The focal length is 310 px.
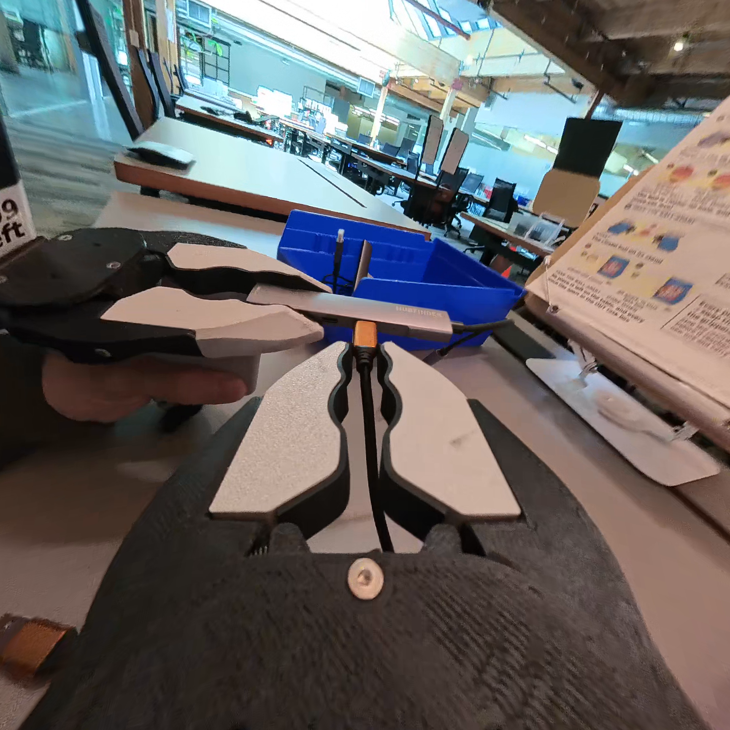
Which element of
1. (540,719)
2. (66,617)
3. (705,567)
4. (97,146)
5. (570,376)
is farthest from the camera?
(97,146)

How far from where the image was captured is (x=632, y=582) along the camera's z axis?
0.233 metres

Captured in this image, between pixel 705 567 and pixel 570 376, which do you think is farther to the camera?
pixel 570 376

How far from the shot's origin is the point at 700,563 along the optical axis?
0.872ft

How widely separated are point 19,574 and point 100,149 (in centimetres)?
500.3

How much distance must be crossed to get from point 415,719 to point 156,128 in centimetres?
149.3

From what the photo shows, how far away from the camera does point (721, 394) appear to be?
0.276 meters

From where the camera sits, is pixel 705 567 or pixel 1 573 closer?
pixel 1 573

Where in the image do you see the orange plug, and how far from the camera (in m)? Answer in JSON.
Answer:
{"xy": [364, 335], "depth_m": 0.143}

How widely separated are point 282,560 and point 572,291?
447 mm

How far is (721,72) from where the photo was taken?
14.536ft

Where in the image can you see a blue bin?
(434, 276)

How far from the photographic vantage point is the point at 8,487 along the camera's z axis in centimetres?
16.6

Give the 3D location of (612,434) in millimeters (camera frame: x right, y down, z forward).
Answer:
(310, 87, 384)

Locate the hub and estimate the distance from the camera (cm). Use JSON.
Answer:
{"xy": [367, 310], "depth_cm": 15.9}

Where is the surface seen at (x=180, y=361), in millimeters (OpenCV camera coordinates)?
(-95, -2, 157)

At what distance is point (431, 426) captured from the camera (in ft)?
0.278

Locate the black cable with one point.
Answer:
(371,434)

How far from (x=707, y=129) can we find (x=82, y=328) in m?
0.626

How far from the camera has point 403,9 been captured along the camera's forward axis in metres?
4.879

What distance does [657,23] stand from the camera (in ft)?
13.674
